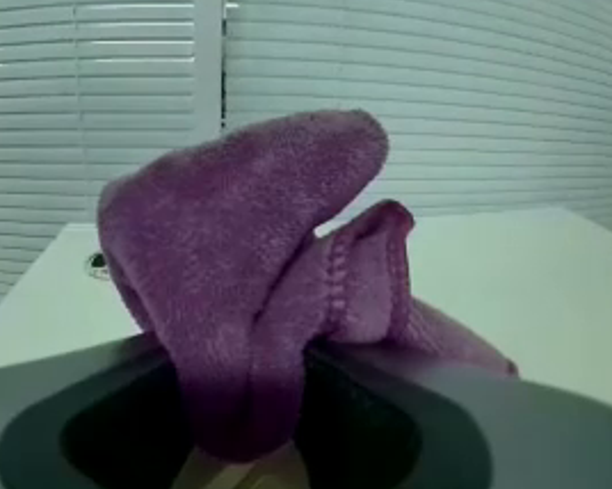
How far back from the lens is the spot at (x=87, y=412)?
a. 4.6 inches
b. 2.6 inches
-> b
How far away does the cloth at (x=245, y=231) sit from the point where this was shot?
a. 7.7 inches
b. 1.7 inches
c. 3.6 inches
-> c
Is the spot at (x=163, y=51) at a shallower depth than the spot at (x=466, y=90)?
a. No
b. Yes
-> b
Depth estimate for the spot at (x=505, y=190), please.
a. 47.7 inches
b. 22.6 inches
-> b
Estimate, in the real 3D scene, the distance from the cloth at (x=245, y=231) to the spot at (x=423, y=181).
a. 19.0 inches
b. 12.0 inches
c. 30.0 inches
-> a
